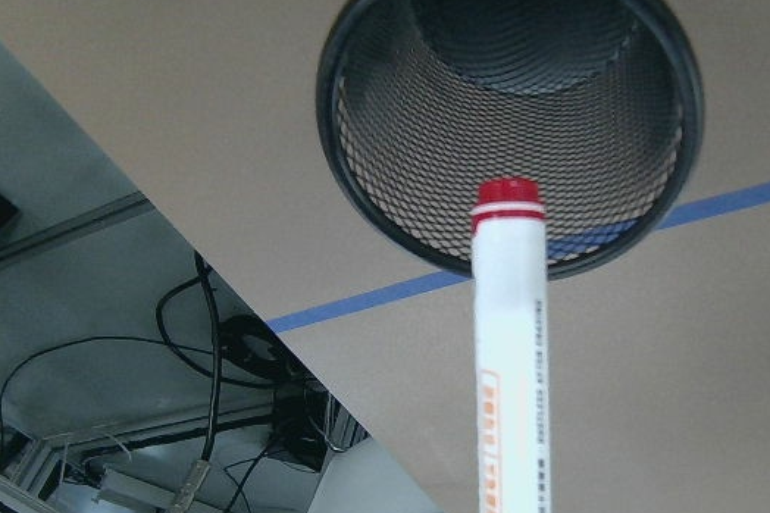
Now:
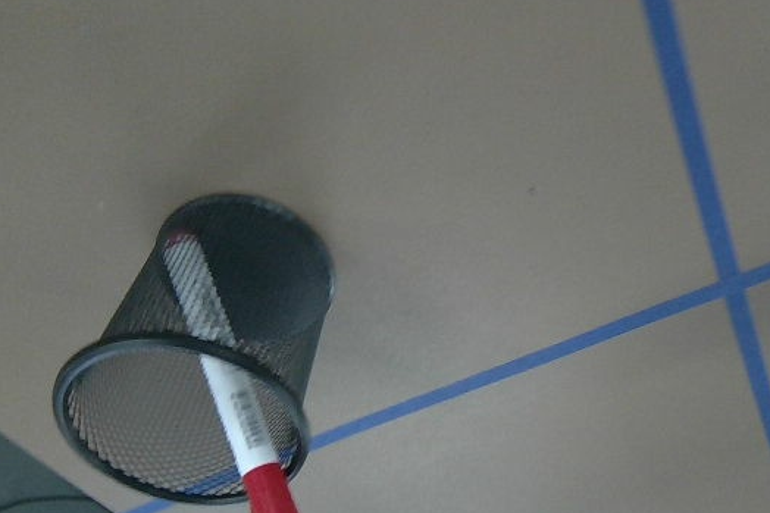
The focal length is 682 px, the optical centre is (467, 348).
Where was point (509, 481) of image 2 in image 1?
[756, 338]
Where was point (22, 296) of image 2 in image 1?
out of view
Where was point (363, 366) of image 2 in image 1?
hidden
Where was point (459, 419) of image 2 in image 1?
[732, 243]
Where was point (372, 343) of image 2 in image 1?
hidden
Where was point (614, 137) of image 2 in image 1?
out of view
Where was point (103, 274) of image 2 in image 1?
out of view
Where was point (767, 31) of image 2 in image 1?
out of view
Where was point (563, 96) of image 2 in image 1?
out of view
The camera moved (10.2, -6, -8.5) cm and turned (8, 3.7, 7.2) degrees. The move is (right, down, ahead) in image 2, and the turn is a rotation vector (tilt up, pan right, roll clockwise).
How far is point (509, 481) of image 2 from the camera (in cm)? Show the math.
Same point in image 1: (756, 338)
Lens distortion: small
Without the rotation = (756, 338) rotated by (-8, -3.7, -7.2) degrees = (709, 400)
Parallax in x = 709 - 509 = 200 px
Pixels from centre = 709 - 467 = 242 px
Depth = (focal length · move right - pixels from centre · move ahead) / parallax = (682 · 10.2 - 242 · (-8.5)) / 200 = (6956.4 - (-2057)) / 200 = 9013.4 / 200 = 45.1 cm
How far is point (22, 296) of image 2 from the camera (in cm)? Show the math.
Same point in image 1: out of view, so can't triangulate
Depth ≈ 34.7 cm
